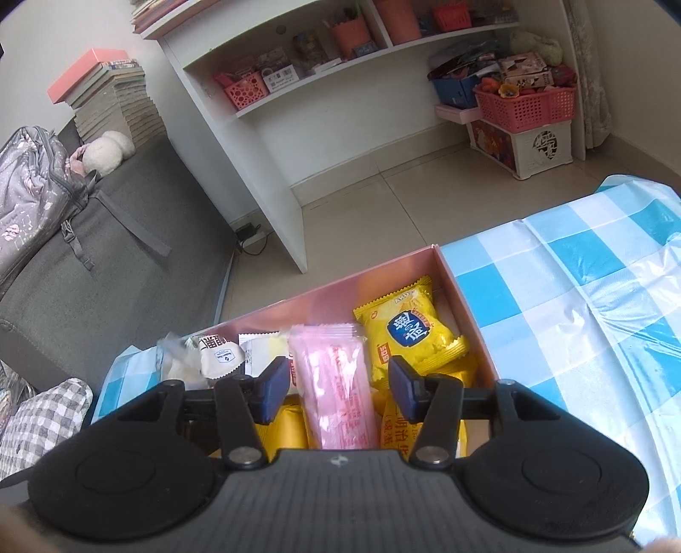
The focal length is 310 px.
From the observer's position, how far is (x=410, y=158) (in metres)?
1.112

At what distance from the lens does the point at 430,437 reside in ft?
0.205

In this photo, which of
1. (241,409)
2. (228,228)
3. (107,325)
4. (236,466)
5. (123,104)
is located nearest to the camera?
(236,466)

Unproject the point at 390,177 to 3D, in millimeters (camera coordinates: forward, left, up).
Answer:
(1084, -192, 403)

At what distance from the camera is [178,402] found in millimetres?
75

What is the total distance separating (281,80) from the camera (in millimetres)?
767

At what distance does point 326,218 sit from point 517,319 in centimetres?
90.8

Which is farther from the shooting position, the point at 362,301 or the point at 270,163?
the point at 270,163

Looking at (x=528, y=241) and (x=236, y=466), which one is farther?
(x=528, y=241)

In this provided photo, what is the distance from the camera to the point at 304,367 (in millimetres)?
178

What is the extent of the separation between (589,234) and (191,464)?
0.317 m

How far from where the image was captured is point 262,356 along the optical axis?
0.780 ft

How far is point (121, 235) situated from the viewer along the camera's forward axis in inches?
21.75

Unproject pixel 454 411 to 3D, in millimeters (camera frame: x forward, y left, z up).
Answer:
(73, -30, -31)

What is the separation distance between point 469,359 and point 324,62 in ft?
3.011

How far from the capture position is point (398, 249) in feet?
2.658

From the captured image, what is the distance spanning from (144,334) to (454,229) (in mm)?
767
